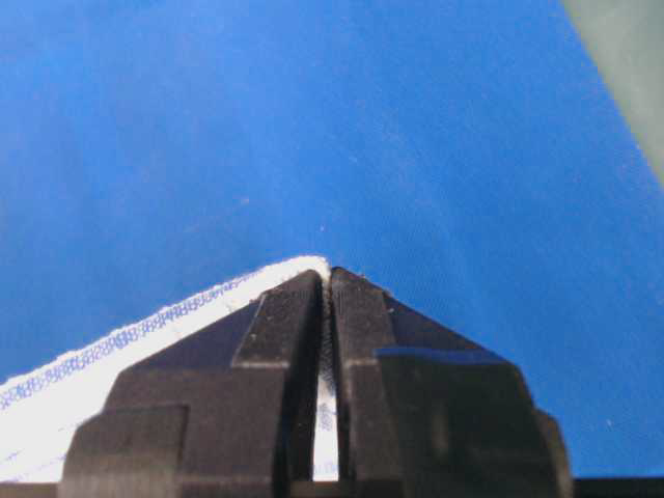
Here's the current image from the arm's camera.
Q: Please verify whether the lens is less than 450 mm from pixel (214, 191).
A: yes
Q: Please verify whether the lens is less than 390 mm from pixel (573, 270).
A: yes
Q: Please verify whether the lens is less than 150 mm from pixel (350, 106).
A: no
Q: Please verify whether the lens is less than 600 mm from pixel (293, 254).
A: yes
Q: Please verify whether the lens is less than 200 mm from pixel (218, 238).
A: no
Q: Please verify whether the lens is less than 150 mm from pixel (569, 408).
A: no
